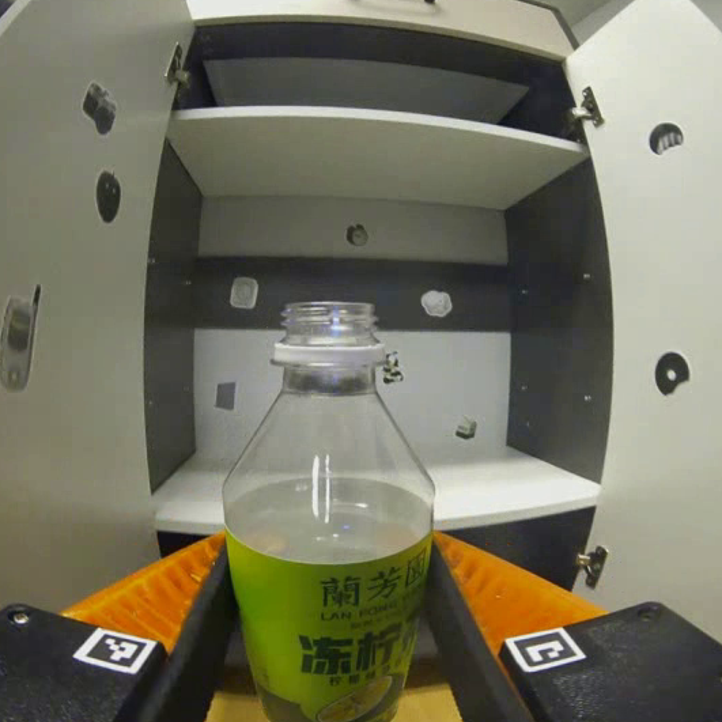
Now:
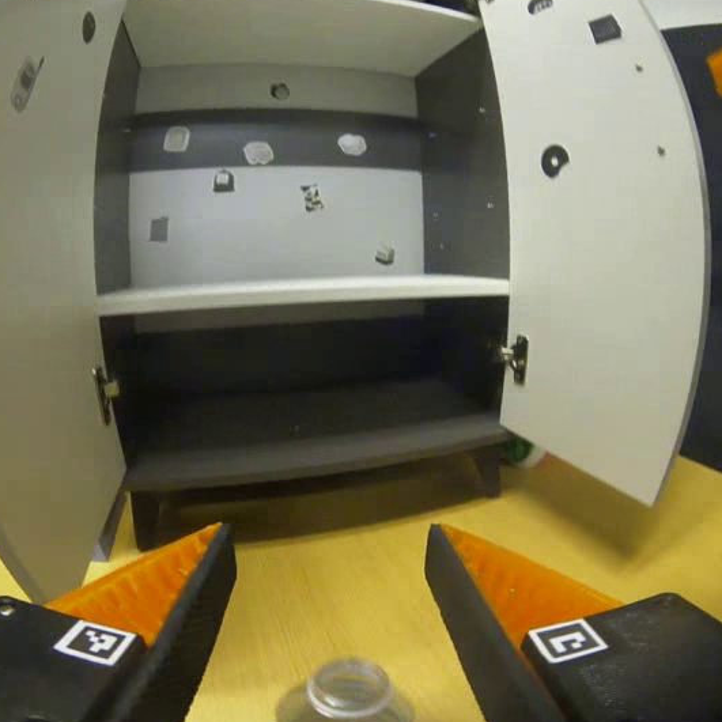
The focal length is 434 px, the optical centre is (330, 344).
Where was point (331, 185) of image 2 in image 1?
[412, 353]
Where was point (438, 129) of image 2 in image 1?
[531, 284]
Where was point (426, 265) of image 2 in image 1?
[508, 440]
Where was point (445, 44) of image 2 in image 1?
[542, 176]
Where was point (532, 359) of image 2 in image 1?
[608, 566]
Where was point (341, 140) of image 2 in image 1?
[425, 299]
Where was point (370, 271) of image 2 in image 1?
[449, 454]
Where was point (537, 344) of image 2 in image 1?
[616, 554]
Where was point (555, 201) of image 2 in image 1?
[665, 421]
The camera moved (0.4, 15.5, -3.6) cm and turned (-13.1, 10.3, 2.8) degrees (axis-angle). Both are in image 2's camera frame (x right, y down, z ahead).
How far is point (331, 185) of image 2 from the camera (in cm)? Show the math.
In image 1: (412, 353)
Lens distortion: too large to triangulate
Depth ≈ 65.8 cm
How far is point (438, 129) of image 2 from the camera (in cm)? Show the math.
In image 1: (531, 284)
Lens distortion: too large to triangulate
Depth ≈ 60.2 cm
